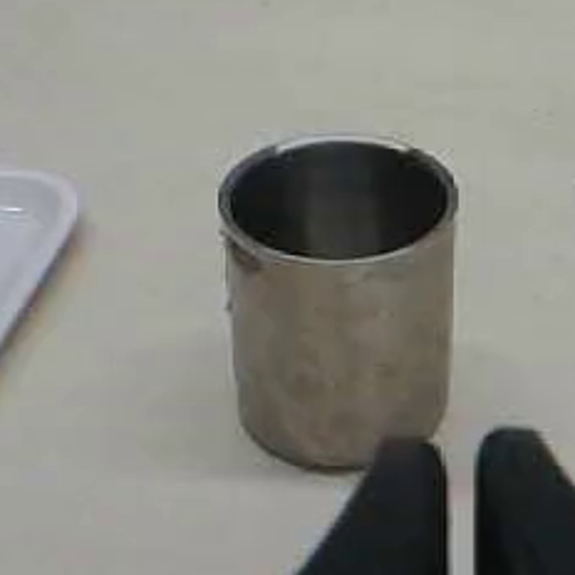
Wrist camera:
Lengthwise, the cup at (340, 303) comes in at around 0.103 metres.
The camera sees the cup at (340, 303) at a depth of 0.338 metres.
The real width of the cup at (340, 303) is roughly 0.068 metres.
